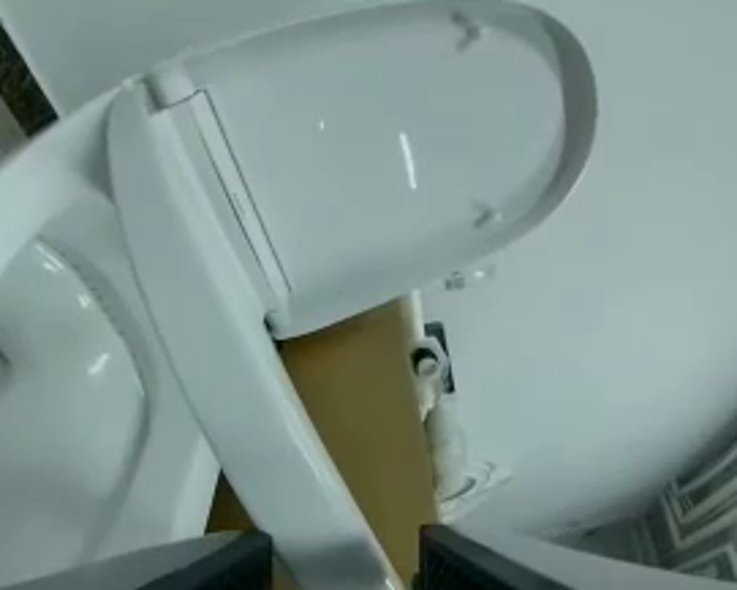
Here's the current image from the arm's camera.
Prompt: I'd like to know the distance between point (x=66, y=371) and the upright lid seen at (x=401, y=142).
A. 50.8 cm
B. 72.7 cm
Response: A

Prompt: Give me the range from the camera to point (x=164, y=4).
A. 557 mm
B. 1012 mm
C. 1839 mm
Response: A

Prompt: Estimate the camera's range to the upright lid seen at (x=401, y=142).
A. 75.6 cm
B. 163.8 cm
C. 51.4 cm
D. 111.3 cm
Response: C

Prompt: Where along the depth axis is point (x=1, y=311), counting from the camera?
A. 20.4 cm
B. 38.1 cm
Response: B

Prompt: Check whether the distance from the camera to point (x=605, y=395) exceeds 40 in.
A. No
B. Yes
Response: B

